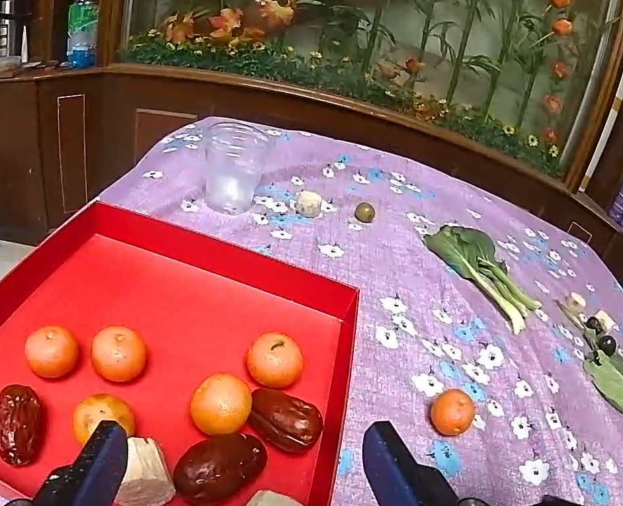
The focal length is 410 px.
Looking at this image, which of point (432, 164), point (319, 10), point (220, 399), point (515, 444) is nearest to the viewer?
point (220, 399)

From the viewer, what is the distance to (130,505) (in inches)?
6.05

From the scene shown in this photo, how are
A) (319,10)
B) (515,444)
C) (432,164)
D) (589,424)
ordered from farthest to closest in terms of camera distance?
(432,164) → (319,10) → (589,424) → (515,444)

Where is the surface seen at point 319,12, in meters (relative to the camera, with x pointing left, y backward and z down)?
(-0.056, -1.188, -0.805)

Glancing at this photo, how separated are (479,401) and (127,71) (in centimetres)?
138.6

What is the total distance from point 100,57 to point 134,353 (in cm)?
138.4

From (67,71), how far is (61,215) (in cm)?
58.2

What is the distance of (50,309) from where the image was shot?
0.24 m

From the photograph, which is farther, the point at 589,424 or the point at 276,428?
the point at 589,424

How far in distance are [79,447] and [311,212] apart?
353mm

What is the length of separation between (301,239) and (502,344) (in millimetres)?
232

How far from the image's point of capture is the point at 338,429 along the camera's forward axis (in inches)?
8.16

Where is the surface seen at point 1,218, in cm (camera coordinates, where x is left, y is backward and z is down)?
(124.8, -131.6, -19.6)

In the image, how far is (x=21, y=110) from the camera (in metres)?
1.10

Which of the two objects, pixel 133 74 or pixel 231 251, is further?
pixel 133 74

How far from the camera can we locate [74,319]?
24.1 cm

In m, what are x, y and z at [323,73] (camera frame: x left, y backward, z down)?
(-0.058, -1.311, -0.619)

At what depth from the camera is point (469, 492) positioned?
0.22 meters

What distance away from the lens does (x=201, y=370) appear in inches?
9.67

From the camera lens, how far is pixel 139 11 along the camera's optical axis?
46.37 inches

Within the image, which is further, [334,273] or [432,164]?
[432,164]

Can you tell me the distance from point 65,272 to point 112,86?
1.25 metres

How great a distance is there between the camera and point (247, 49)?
1252 mm
